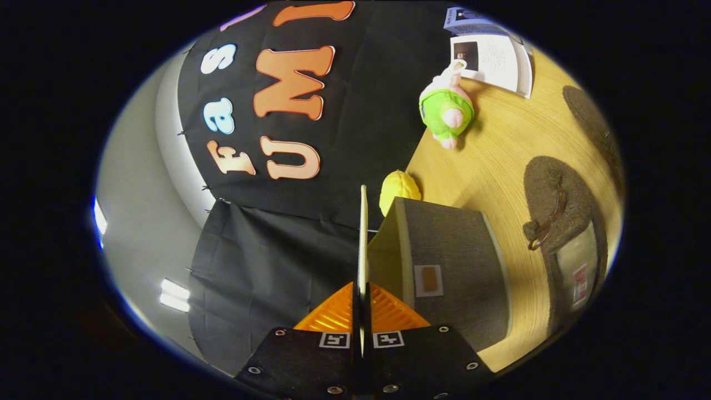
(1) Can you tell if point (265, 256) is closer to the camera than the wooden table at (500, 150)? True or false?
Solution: False
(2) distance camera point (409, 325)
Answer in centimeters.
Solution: 8.1 cm
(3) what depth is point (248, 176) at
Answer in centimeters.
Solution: 92.4 cm
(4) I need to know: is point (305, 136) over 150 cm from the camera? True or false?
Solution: False
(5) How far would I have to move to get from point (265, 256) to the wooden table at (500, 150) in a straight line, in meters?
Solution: 1.194 m
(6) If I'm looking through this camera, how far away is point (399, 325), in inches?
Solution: 3.2 in
